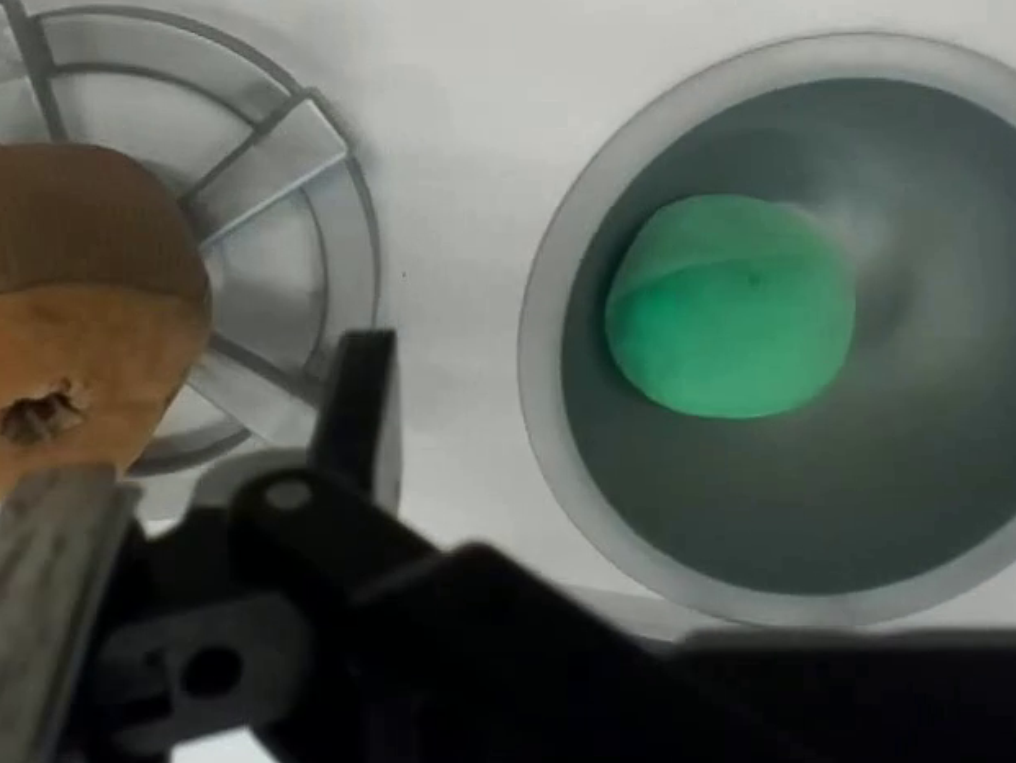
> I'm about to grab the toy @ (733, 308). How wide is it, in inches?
It measures about 2.6 inches.
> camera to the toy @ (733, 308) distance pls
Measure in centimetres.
I'd estimate 30.4 centimetres.
